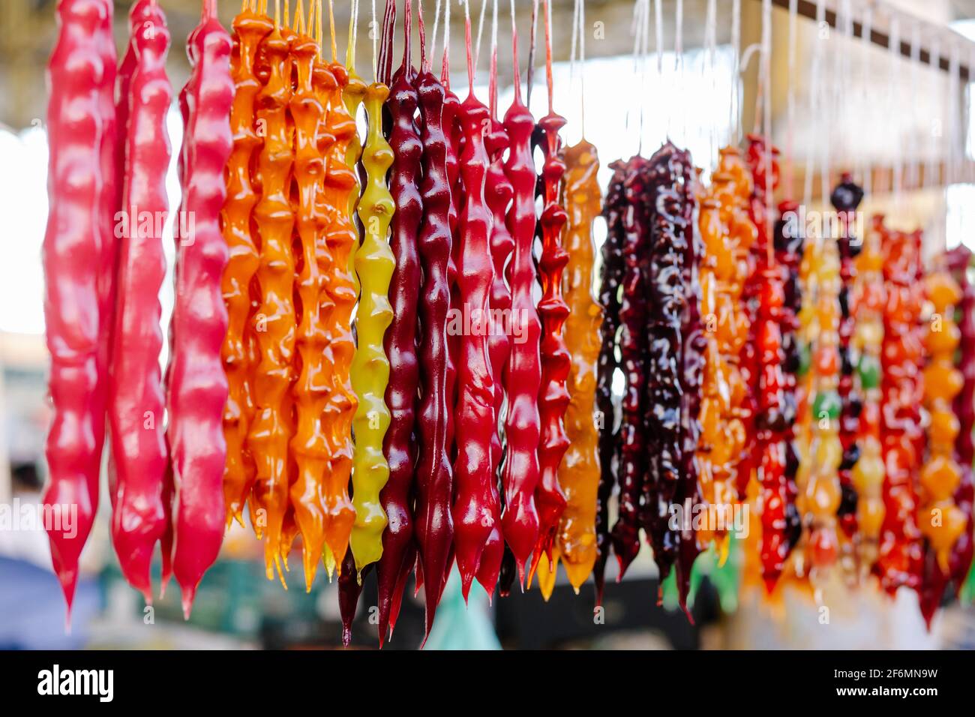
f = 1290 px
### I'm trying to figure out if the orange churchkhela at <582, 370> or the surface at <859, 423> is closer to the camera. Which?
orange churchkhela at <582, 370>

### Out of the hanging churchkhela at <608, 370> and the surface at <315, 358>, which one is the farther away?
hanging churchkhela at <608, 370>

### The dark red churchkhela at <473, 344> is how far from the orange churchkhela at <582, 370>? Measure in mm. A rough figure will do. Just the number.
79

### How far back from the lens is the dark red churchkhela at <473, 344>? Measure in mm. A rough figure will do. Just the number.
673

### From this vantage point, how far off is the surface at <280, 415>? Measure in mm. A rough figure will do. Just the number.
632

